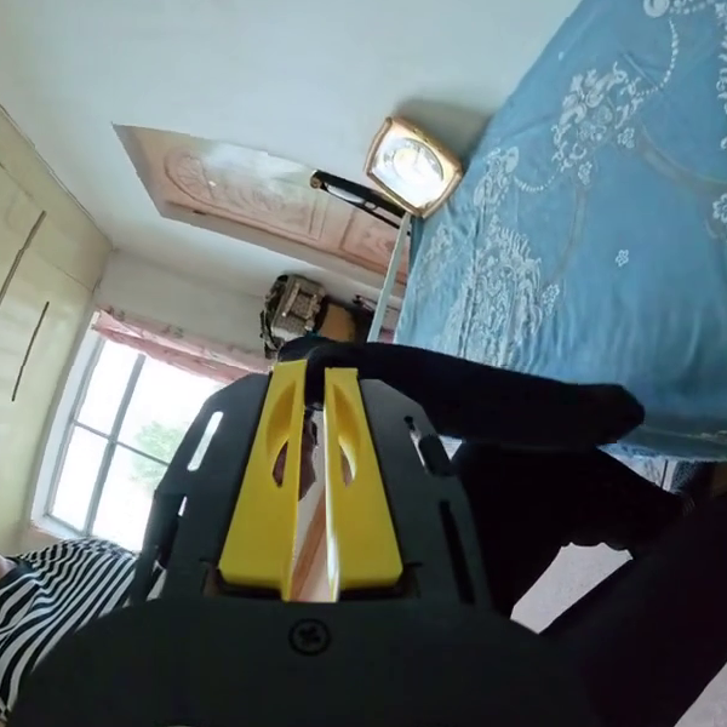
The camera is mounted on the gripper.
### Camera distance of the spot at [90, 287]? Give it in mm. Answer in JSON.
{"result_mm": 3264}

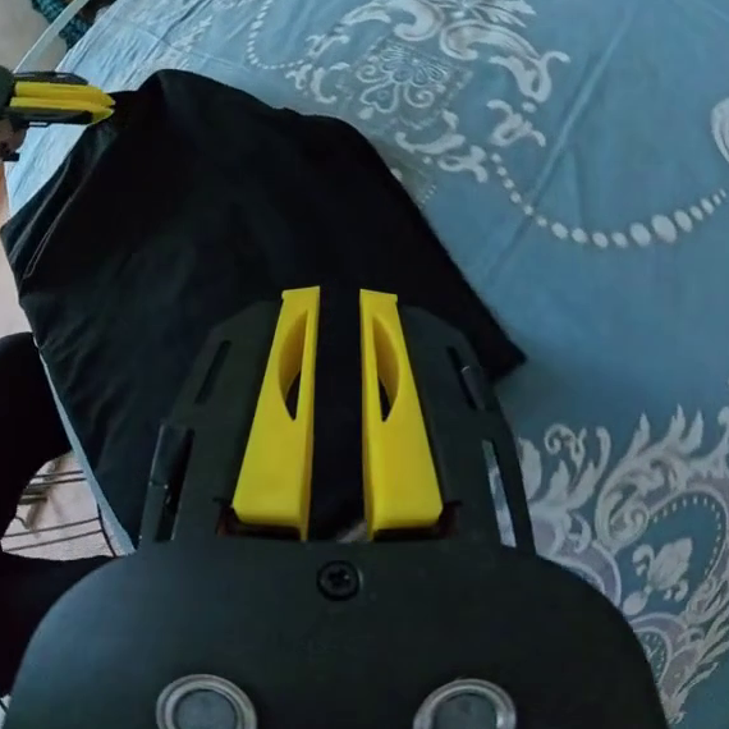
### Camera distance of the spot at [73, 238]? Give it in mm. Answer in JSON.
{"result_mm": 349}

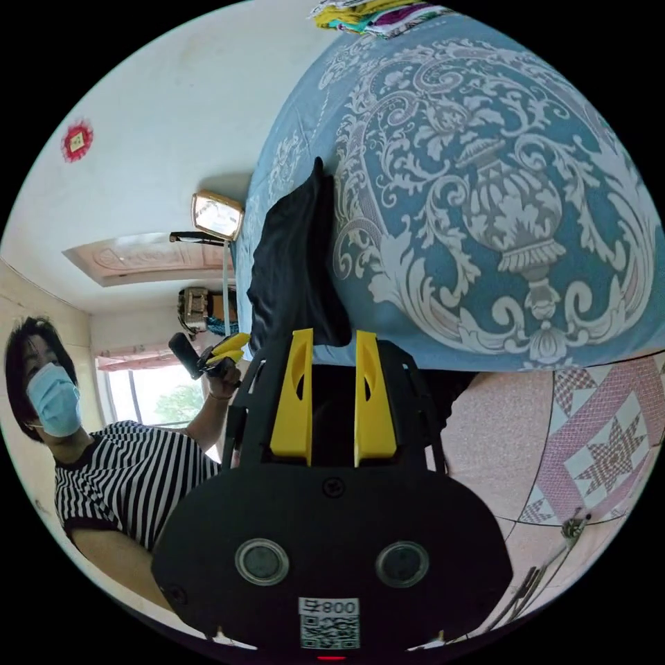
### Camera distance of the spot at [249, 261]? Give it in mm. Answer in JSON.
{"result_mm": 979}

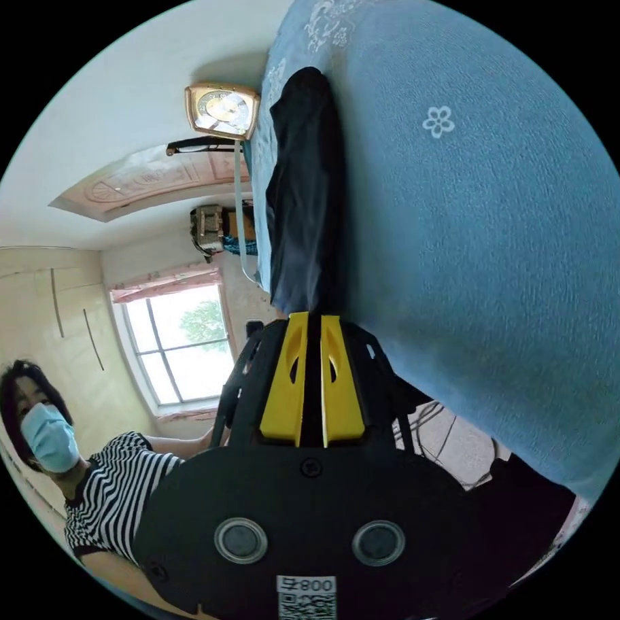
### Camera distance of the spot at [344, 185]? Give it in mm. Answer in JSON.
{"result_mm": 160}

